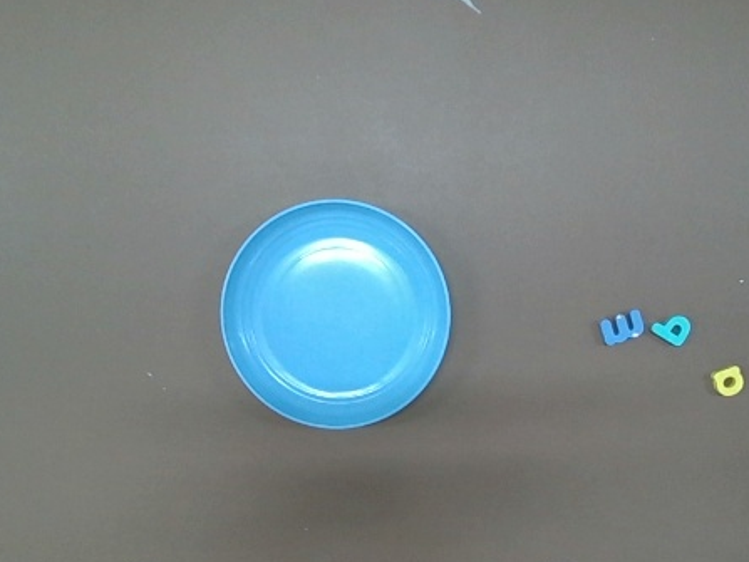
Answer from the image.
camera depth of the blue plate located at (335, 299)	0.571 m.
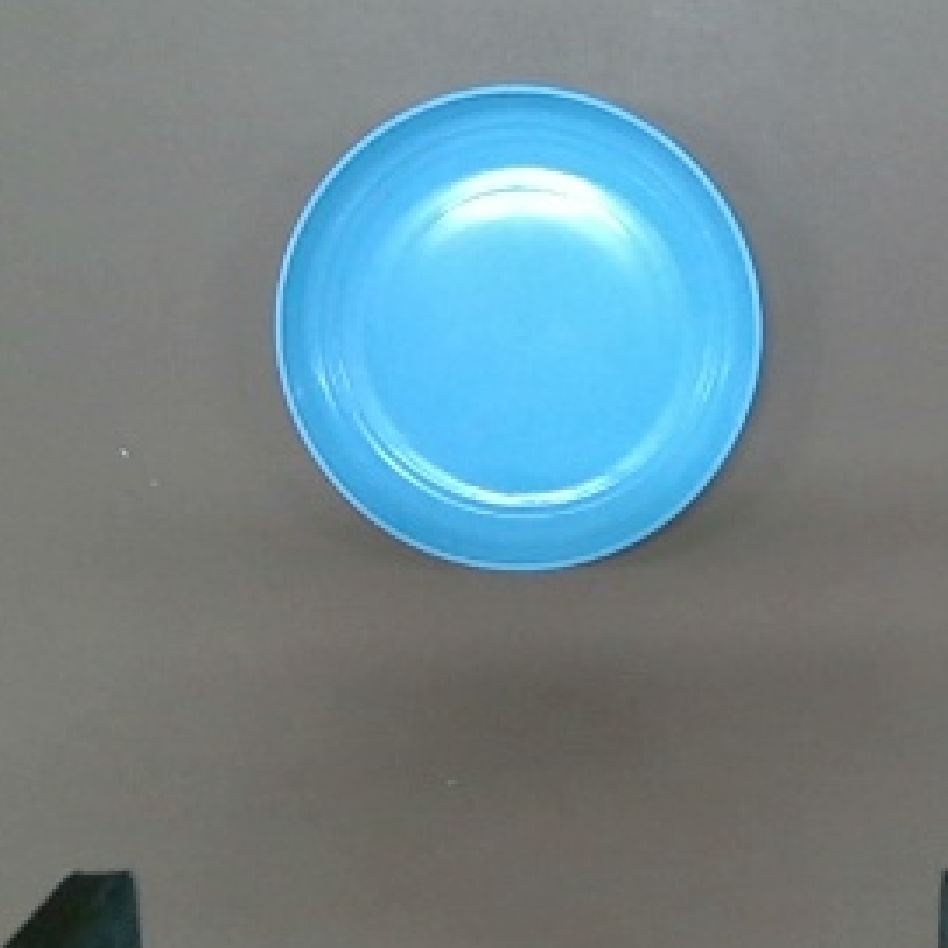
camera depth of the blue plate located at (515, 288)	0.563 m.
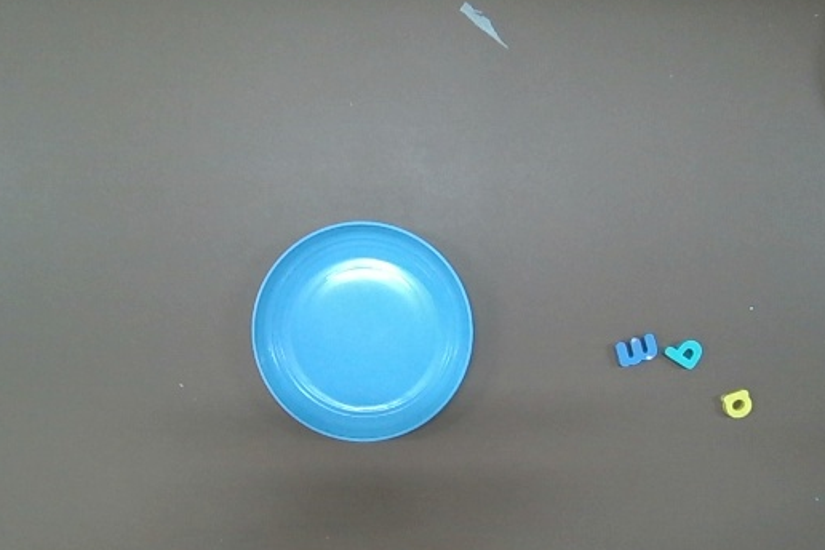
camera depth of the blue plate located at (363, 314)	0.567 m.
